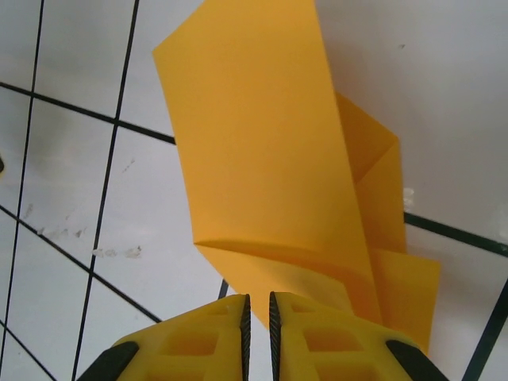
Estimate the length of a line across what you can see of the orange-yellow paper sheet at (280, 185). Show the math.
Real span ≈ 9.9 cm
Edge pixels: (191, 214), (398, 147)
Apparent span = √((398 − 191)² + (214 − 147)²) = 218 px
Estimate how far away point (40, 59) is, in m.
0.23
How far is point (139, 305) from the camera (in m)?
0.18
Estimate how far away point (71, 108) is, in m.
0.21
